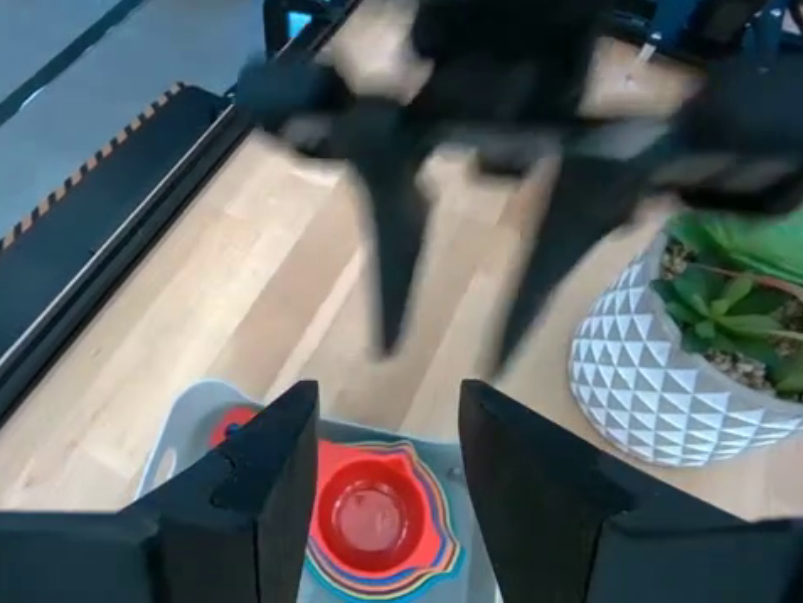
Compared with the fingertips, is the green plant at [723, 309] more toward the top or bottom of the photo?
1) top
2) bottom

1) top

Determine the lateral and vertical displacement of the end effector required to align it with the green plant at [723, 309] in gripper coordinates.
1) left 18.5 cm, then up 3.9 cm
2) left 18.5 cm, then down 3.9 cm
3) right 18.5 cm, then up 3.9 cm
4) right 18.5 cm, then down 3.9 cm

4) right 18.5 cm, then down 3.9 cm

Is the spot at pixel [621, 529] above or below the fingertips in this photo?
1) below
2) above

1) below

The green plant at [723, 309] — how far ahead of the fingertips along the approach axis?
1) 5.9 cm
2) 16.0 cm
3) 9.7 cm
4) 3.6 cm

2) 16.0 cm

